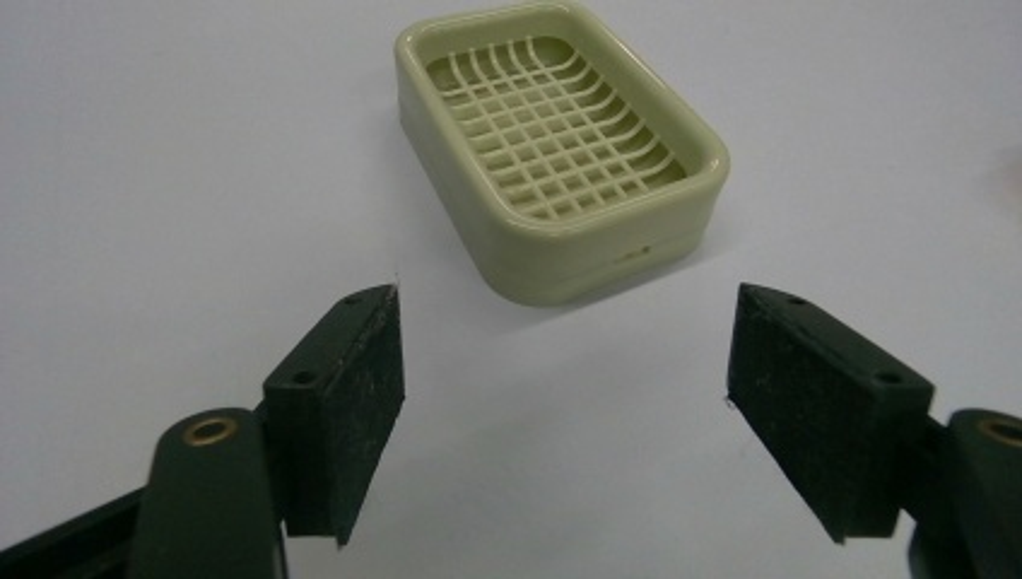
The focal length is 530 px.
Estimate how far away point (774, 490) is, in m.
0.141
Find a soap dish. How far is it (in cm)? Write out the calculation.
Location: (560, 145)
Endpoints: (442, 197), (661, 81)
Span in the image = sqrt((661 - 442)^2 + (197 - 81)^2) = 248 px
Actual span ≈ 9.0 cm
Distance from the camera = focal length * actual span / span in the image = 530 * 9.0 / 248 = 19.2 cm
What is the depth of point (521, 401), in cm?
15.3
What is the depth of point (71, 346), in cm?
15.7
